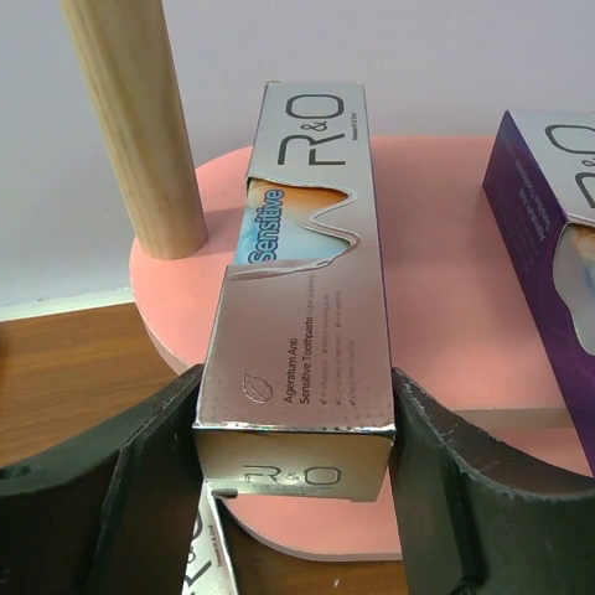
From the wooden post at (138, 124), the jaws are off to the right as seen in the photo.
Horizontal direction the purple carton at (590, 247) must be moved in the image to align with the gripper: left.
For the purple carton at (590, 247) versus the wooden post at (138, 124) in the camera frame, the vertical direction is down.
